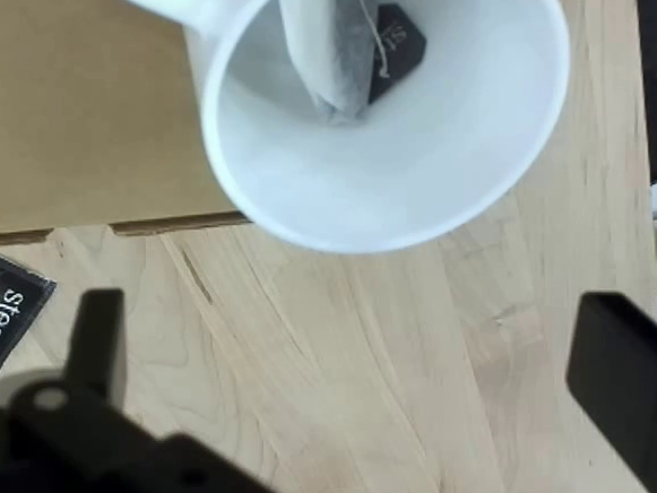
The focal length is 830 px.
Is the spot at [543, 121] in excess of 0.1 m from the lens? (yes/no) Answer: yes
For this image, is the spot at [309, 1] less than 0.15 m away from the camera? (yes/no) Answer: no
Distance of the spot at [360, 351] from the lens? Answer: 0.466 m
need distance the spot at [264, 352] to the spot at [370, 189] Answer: 0.254 m
